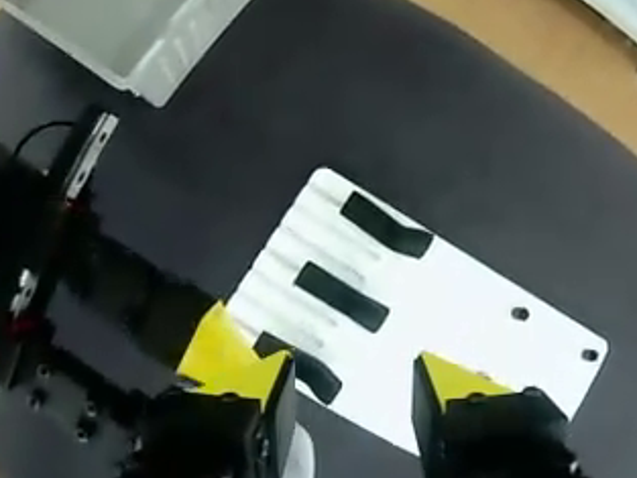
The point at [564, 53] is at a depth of 44.6 in.
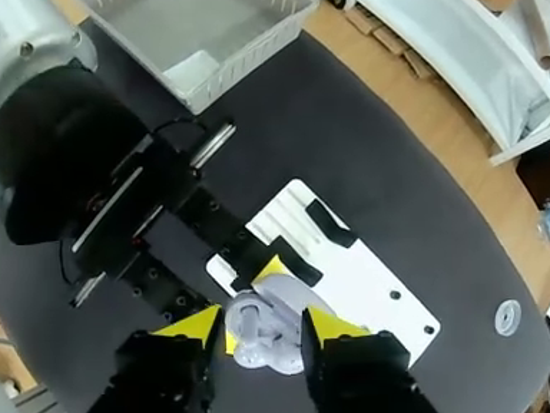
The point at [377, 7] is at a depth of 48.2 in.
